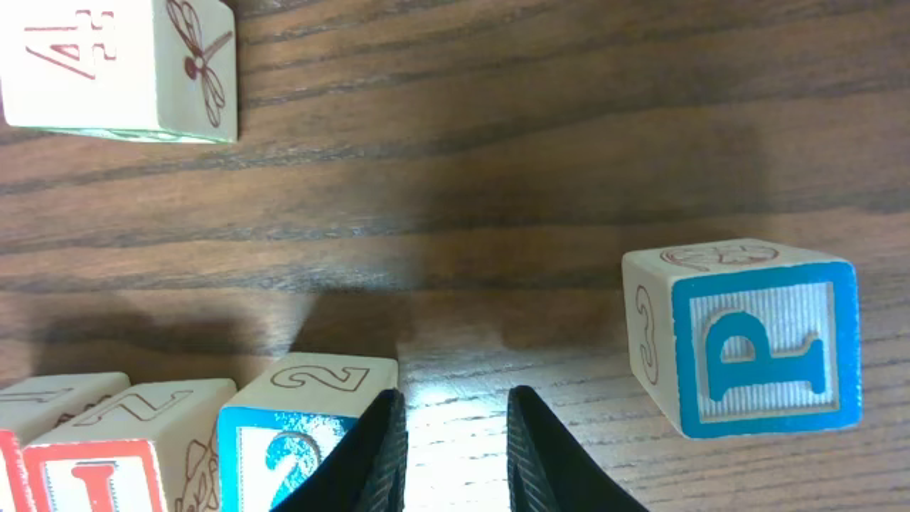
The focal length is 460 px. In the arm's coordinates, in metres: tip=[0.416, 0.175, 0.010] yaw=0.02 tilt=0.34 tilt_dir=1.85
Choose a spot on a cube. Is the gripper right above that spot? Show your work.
Cube: at (286, 420)
Spot straight below the gripper: (458, 384)
Error right in the image ≈ -0.031 m
Error up in the image ≈ 0.004 m
Image right, in the arm's axes = (cos(yaw), sin(yaw)) = (cos(0.02), sin(0.02)) = (1.000, 0.020)
Image up, in the arm's axes = (-sin(yaw), cos(yaw)) = (-0.020, 1.000)
Move = error right · image right + error up · image up = -0.031 · (1.000, 0.020) + 0.004 · (-0.020, 1.000) = (-0.031, 0.003) m
Goal = tip + move = (0.416, 0.175) + (-0.031, 0.003) = (0.385, 0.178) m
Length of the move = √((-0.031)² + 0.003²) = 0.031 m
Lined up (within 0.02 m)? 0.031 ≥ 0.02, so no
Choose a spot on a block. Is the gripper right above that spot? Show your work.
Block: at (744, 305)
Spot straight below the gripper: (458, 384)
Error right in the image ≈ 0.051 m
Error up in the image ≈ 0.028 m
Image right, in the arm's axes = (cos(yaw), sin(yaw)) = (cos(0.02), sin(0.02)) = (1.000, 0.020)
Image up, in the arm's axes = (-sin(yaw), cos(yaw)) = (-0.020, 1.000)
Move = error right · image right + error up · image up = 0.051 · (1.000, 0.020) + 0.028 · (-0.020, 1.000) = (0.050, 0.029) m
Goal = tip + move = (0.416, 0.175) + (0.050, 0.029) = (0.466, 0.204) m
Length of the move = √(0.050² + 0.029²) = 0.058 m
Lined up (within 0.02 m)? 0.058 ≥ 0.02, so no
